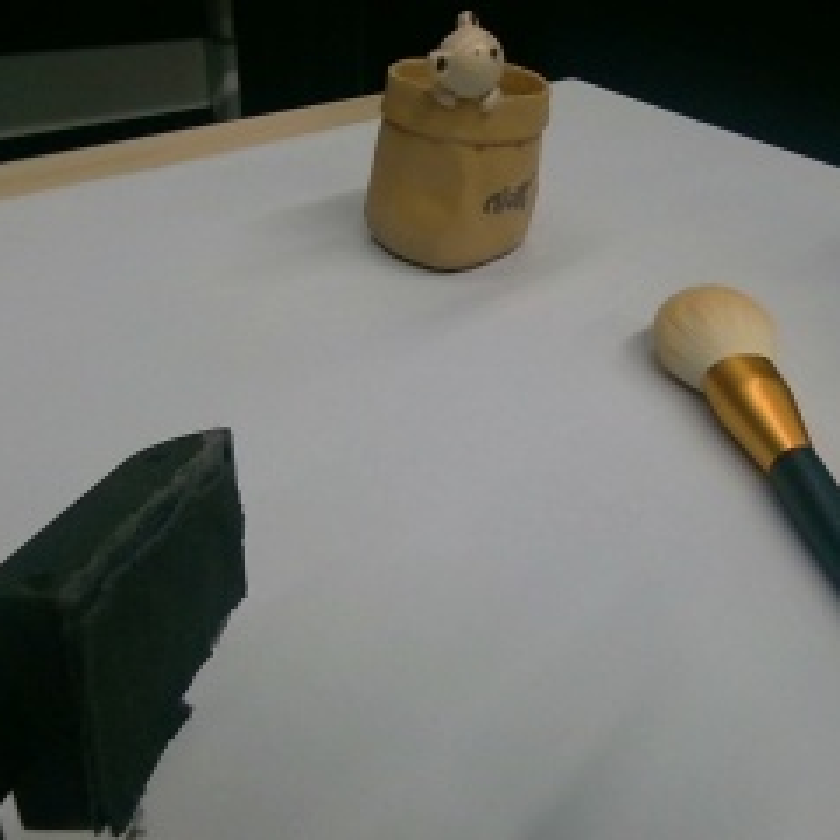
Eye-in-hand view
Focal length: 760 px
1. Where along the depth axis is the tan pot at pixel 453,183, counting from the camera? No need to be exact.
13 in
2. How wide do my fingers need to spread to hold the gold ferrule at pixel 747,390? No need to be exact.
1 in
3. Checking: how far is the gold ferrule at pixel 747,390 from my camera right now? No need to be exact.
11 in
